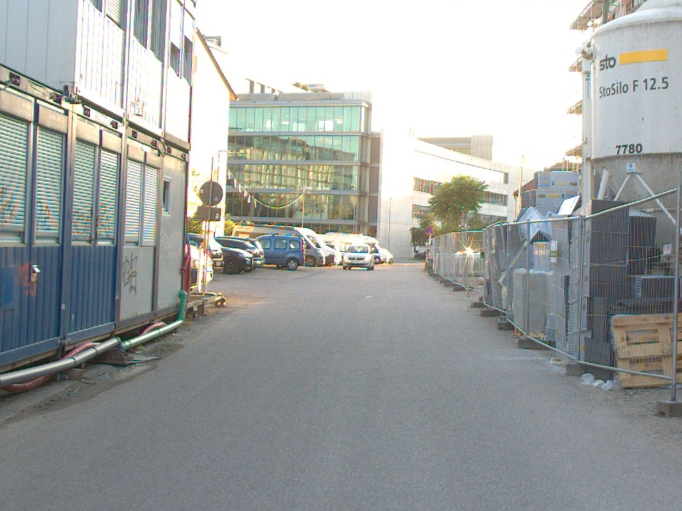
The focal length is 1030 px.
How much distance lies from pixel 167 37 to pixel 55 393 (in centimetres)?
718

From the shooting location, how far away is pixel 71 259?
41.0ft

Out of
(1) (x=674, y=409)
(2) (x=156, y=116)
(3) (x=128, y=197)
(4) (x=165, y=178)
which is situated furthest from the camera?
(4) (x=165, y=178)

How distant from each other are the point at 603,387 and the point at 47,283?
21.1ft

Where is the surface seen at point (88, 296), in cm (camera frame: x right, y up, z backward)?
(-313, -48, -1321)

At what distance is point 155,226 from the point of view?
16.8 meters

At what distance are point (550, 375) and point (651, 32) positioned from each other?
184 inches

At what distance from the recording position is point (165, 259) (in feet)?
58.2

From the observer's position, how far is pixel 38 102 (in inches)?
430

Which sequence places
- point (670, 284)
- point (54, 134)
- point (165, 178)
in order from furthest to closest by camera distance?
point (165, 178) → point (670, 284) → point (54, 134)

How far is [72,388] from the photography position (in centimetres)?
1170

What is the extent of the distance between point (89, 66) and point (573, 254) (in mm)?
6634

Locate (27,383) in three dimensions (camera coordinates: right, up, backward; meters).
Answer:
(-3.08, -1.20, -10.53)

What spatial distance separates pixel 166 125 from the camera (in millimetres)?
17257

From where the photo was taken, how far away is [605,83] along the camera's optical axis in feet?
47.7

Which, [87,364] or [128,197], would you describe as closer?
[87,364]

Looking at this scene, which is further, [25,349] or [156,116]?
[156,116]

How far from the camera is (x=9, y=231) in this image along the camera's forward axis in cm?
1040

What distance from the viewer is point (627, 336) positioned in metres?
11.6

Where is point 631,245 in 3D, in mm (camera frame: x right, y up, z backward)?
(3666, 113, -12757)

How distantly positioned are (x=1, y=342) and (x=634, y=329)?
6.71 meters

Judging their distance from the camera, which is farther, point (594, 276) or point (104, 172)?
point (104, 172)

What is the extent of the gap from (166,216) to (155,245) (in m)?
0.84
